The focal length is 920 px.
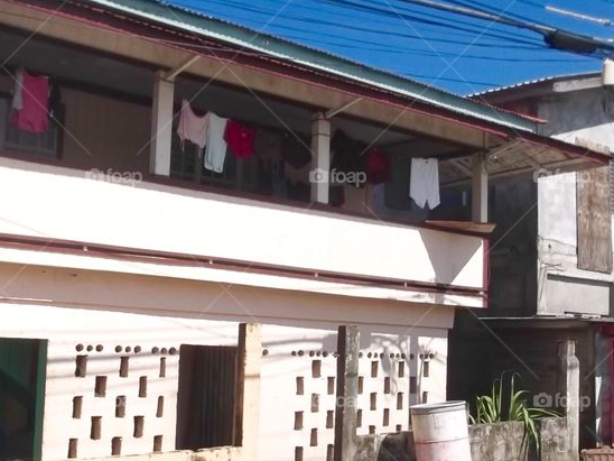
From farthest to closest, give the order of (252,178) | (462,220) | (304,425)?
1. (462,220)
2. (252,178)
3. (304,425)

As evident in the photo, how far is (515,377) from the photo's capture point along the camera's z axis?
1603 cm

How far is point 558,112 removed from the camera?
1735 centimetres

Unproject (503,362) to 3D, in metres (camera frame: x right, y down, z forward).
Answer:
(3.53, 2.37, 16.37)

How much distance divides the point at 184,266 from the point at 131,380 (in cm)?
153

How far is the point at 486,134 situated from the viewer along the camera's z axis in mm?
14437

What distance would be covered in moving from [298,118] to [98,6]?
485cm

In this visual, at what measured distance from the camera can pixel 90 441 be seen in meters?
10.4

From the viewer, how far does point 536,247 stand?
54.2 ft

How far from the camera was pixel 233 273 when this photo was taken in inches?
467

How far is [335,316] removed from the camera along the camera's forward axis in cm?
1344

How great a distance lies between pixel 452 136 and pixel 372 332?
11.3 ft

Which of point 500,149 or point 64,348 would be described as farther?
point 500,149

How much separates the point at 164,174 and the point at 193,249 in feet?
3.27

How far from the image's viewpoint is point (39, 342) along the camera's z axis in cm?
1087

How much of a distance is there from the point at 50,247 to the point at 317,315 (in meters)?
4.38

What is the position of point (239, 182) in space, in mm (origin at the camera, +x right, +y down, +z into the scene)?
(-1084, -771, 14698)

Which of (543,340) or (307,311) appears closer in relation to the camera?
(307,311)

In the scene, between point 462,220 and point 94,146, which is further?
point 462,220

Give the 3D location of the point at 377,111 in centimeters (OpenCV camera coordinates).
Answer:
(105, -177, 1370)

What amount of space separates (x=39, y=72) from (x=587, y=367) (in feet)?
33.1

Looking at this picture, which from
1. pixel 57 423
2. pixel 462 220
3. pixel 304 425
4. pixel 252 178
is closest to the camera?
pixel 57 423

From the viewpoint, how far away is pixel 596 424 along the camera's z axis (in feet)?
51.6
